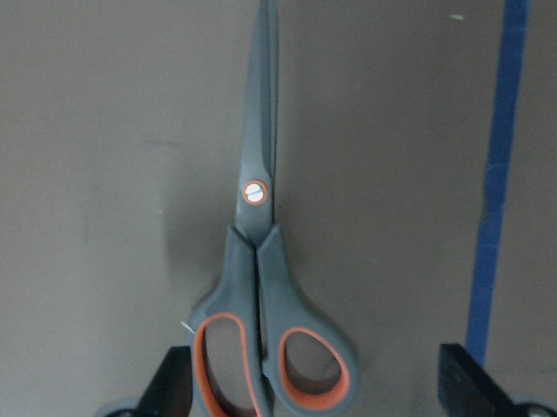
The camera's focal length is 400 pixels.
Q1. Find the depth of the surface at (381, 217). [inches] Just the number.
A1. 7.1

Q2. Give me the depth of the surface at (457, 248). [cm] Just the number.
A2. 18.2

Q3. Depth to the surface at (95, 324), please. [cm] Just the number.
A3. 19.3

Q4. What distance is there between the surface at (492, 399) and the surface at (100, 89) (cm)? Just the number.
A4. 18.1

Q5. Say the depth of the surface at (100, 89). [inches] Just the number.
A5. 6.8

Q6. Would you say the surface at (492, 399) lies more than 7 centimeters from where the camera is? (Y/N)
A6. Y

